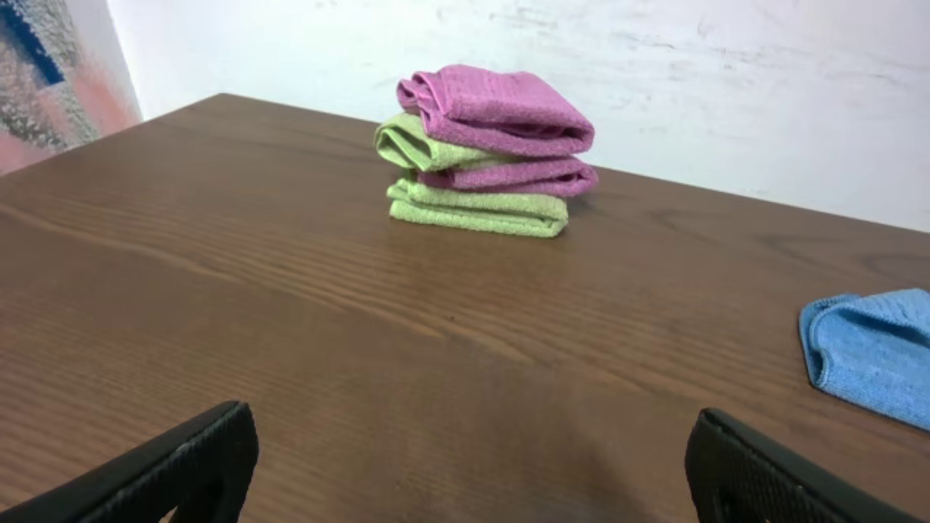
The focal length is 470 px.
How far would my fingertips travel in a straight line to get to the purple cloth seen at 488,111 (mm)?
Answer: 311 mm
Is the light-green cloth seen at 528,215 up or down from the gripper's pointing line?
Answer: Down
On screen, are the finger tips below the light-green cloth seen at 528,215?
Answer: Yes
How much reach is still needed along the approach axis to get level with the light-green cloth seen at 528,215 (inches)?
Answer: 13.0 in
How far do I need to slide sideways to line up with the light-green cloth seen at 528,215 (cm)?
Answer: Right by 5.3 cm
